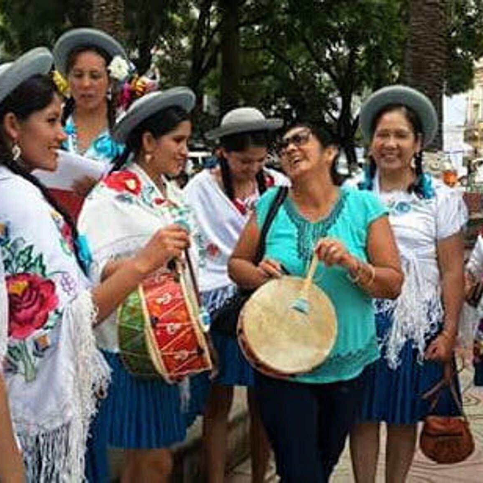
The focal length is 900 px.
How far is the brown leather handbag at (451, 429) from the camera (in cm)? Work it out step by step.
Endpoints: (437, 383), (460, 462)
Actual span ≈ 34.5 cm
Span in the image = √((460 − 437)² + (462 − 383)²) = 82 px
Distance from the camera = focal length × actual span ÷ span in the image = 900 × 34.5 ÷ 82 = 378.7 cm
